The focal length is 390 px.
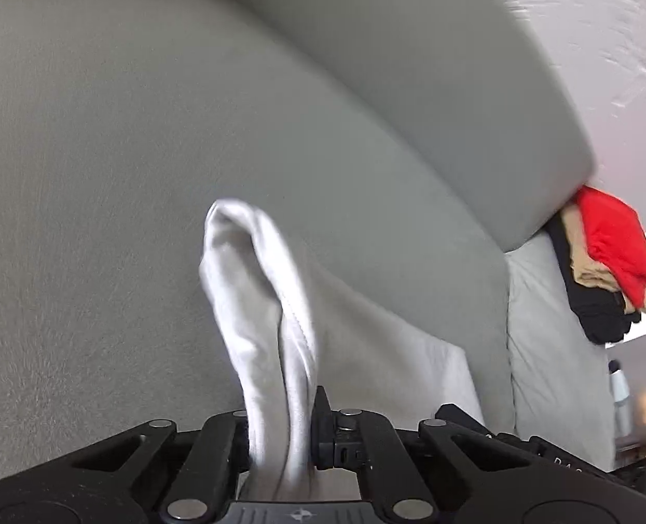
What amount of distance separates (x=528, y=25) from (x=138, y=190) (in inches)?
25.22

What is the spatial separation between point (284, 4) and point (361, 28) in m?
0.097

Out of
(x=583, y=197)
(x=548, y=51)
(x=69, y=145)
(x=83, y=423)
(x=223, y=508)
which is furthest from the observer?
(x=583, y=197)

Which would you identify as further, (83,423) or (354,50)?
(354,50)

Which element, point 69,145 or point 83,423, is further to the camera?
point 69,145

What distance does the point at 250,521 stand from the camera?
53 mm

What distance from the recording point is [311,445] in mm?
102

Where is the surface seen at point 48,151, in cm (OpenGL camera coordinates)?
(-17.6, 7.8, -20.0)

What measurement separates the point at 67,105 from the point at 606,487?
1.131 ft

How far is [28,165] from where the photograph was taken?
0.184m

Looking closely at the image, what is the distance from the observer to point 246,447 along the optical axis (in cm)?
9.2

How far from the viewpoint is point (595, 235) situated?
0.573 m

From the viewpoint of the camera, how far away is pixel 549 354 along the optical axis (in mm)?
500

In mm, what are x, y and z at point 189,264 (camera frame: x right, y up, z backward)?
(-81, -1, -228)

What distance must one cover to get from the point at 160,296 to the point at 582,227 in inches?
27.20

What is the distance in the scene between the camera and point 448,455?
0.074 meters

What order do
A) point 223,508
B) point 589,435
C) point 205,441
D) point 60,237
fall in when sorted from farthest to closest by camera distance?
point 589,435 → point 60,237 → point 205,441 → point 223,508

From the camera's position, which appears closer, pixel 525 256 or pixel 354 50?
pixel 354 50

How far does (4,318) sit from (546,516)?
207 mm

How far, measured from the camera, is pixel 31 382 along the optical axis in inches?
5.03

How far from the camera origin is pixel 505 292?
0.592 m

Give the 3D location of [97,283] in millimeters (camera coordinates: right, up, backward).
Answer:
(-118, -9, -179)

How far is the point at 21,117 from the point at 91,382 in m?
0.195
